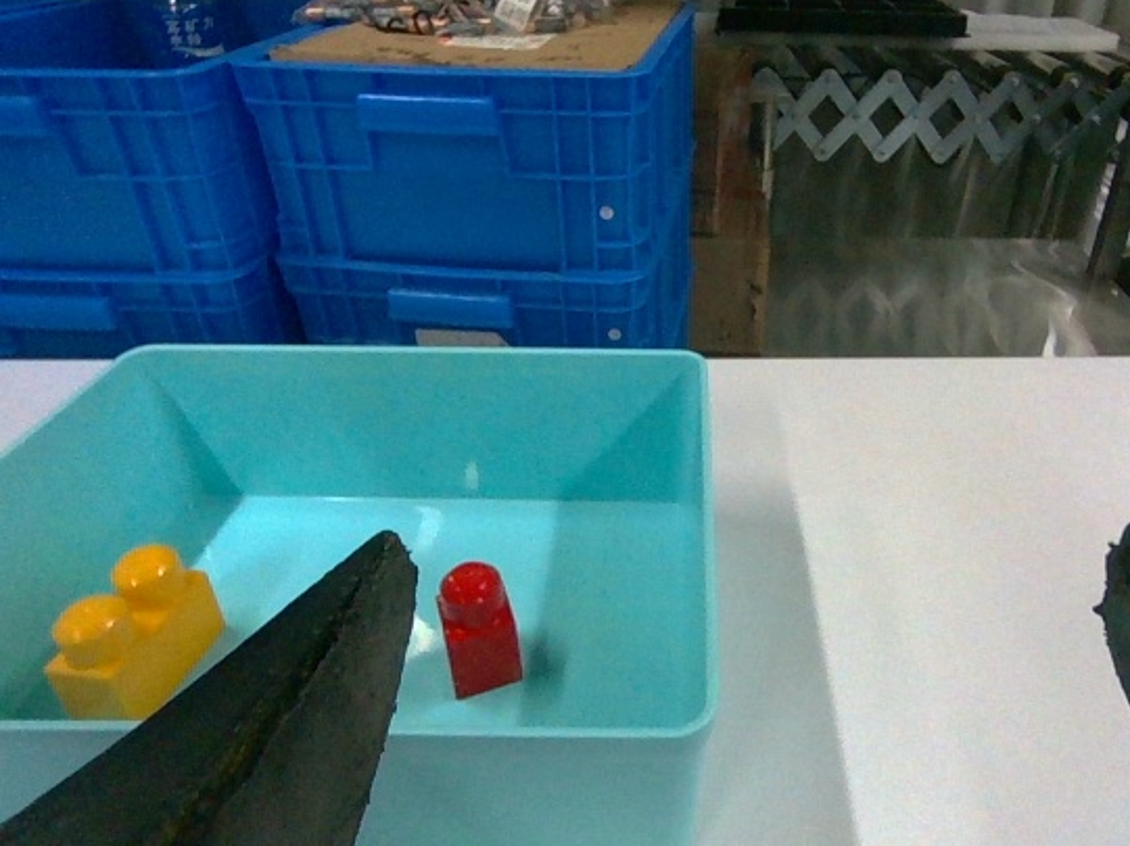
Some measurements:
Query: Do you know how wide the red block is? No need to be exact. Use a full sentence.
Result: The red block is approximately 31 millimetres in width.
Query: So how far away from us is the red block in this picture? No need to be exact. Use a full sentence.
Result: In camera coordinates, the red block has a depth of 361 millimetres.
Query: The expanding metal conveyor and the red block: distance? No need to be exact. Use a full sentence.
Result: From the expanding metal conveyor to the red block it is 1404 millimetres.
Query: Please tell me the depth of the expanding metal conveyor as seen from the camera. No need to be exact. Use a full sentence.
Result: The expanding metal conveyor lies at roughly 1508 millimetres from the camera.
